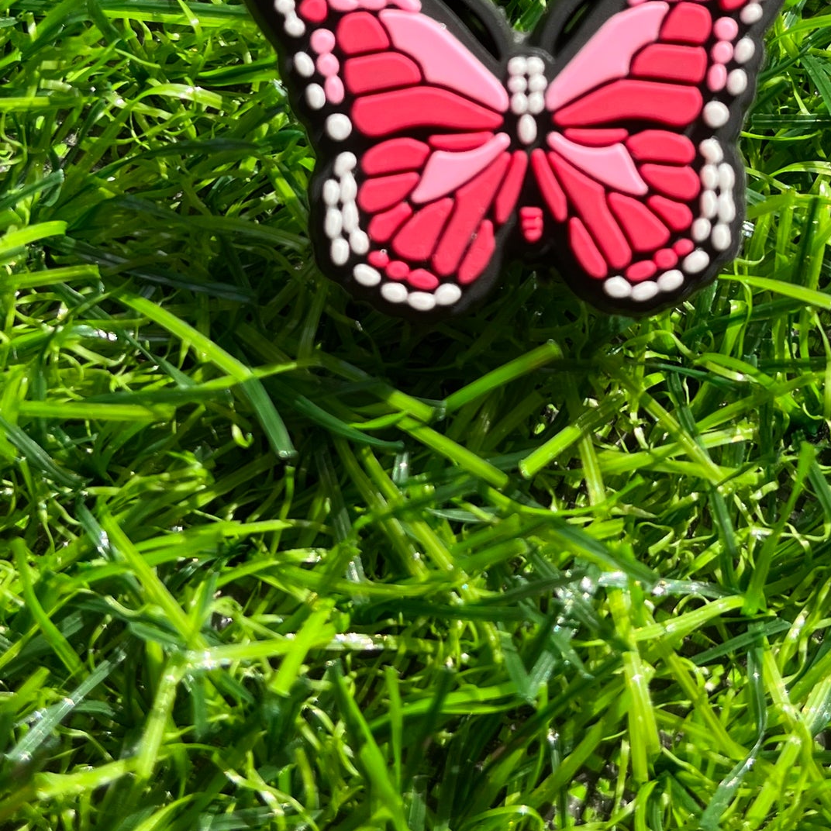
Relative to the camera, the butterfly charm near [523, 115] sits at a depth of 0.119m.
